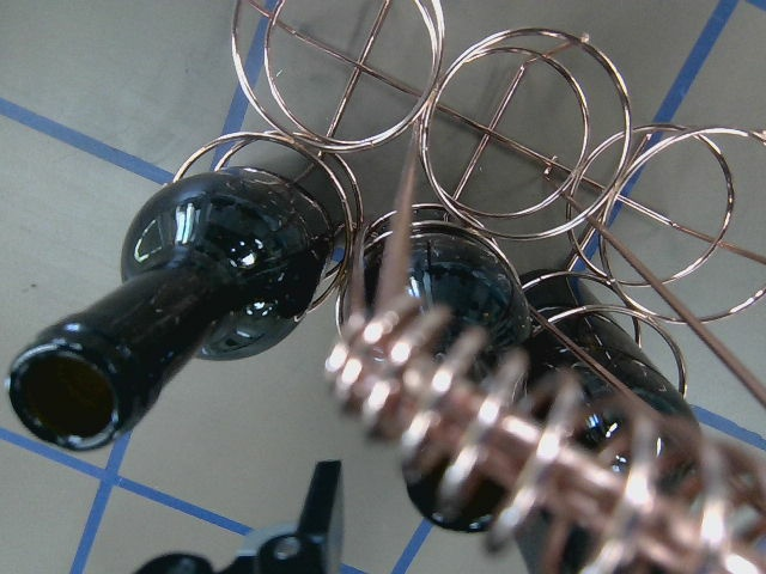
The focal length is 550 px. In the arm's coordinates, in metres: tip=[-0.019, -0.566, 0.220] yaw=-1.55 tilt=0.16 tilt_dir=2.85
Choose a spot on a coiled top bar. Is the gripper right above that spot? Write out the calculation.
Coiled top bar: pixel (479, 417)
Spot straight below the gripper: (420, 294)
Error right in the picture ≈ 0.009 m
Error up in the picture ≈ 0.045 m (as if seen from straight overhead; perspective puts the point's pixel below the landing spot)
Picture right, in the arm's axes = (cos(yaw), sin(yaw)) = (cos(-1.55), sin(-1.55)) = (0.021, -1.000)
Picture up, in the arm's axes = (-sin(yaw), cos(yaw)) = (1.000, 0.021)
Move = error right × picture right + error up × picture up = 0.009 × (0.021, -1.000) + 0.045 × (1.000, 0.021) = (0.045, -0.008) m
Goal = tip + move = (-0.019, -0.566) + (0.045, -0.008) = (0.026, -0.574) m
Distance to move = √(0.045² + (-0.008)²) = 0.046 m
Lined up (within 0.02 m)? 0.046 ≥ 0.02, so no
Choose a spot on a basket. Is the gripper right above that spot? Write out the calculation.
Basket: pixel (347, 59)
Spot straight below the gripper: (420, 294)
Error right in the picture ≈ -0.042 m
Error up in the picture ≈ 0.147 m
Picture right, in the arm's axes = (cos(yaw), sin(yaw)) = (cos(-1.55), sin(-1.55)) = (0.021, -1.000)
Picture up, in the arm's axes = (-sin(yaw), cos(yaw)) = (1.000, 0.021)
Move = error right × picture right + error up × picture up = -0.042 × (0.021, -1.000) + 0.147 × (1.000, 0.021) = (0.146, 0.045) m
Goal = tip + move = (-0.019, -0.566) + (0.146, 0.045) = (0.127, -0.521) m
Distance to move = √(0.146² + 0.045²) = 0.153 m
Lined up (within 0.02 m)? 0.153 ≥ 0.02, so no
